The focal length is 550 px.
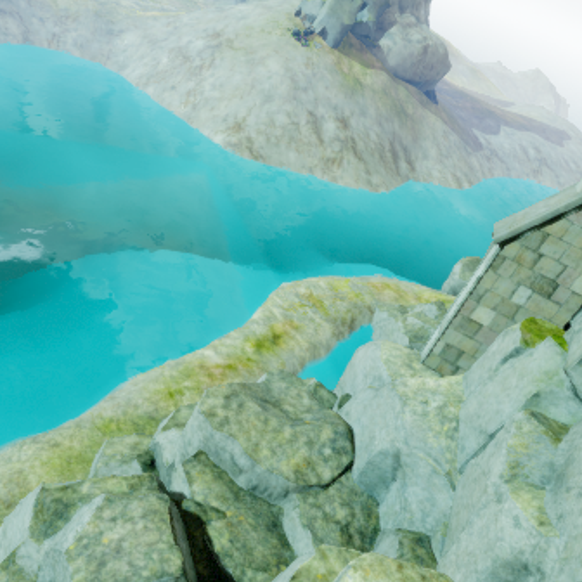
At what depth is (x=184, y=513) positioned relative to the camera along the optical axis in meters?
9.61

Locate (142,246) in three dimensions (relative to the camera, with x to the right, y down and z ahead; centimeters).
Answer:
(-815, -244, 3003)

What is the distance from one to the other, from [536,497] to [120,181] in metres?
29.1

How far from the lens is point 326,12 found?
3973 centimetres

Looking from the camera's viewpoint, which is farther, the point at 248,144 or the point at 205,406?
the point at 248,144

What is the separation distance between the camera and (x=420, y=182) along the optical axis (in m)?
43.9

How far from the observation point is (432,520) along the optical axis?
10354 millimetres

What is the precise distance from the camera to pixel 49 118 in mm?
33686

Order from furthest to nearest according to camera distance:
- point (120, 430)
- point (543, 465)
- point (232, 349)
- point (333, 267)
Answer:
point (333, 267)
point (232, 349)
point (120, 430)
point (543, 465)

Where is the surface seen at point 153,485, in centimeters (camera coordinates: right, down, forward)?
(-236, 330, 938)

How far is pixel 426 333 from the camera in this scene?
21.9 meters

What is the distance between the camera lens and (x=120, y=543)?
322 inches

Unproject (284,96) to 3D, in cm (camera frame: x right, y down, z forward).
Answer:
(-46, -1302, 3681)

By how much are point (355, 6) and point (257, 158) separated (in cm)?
1490

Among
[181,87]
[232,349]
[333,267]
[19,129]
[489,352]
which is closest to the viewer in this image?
[489,352]

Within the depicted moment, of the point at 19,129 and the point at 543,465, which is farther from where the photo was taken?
the point at 19,129

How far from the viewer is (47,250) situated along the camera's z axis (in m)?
28.2

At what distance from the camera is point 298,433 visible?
36.7ft

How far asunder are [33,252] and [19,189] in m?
4.53

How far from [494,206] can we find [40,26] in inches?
1520

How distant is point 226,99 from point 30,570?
32.5m

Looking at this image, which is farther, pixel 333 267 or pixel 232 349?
pixel 333 267

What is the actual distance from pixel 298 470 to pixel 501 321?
18.2 feet
